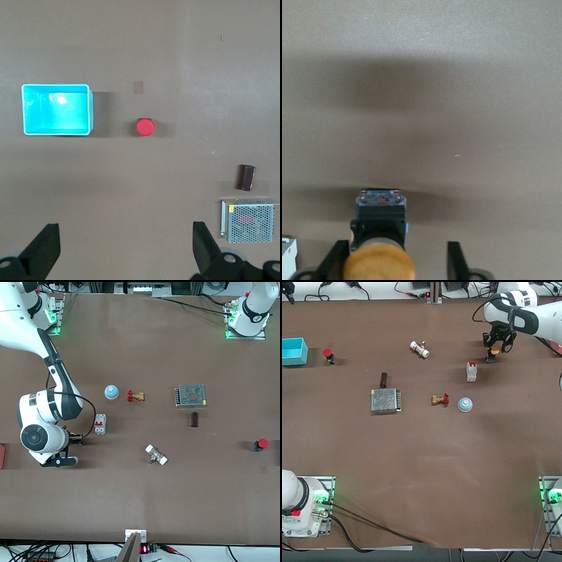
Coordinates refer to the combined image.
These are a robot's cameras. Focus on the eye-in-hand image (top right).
Fingertips: closer than 0.6 in to the button at pixel [378, 270]? (Y/N) Answer: N
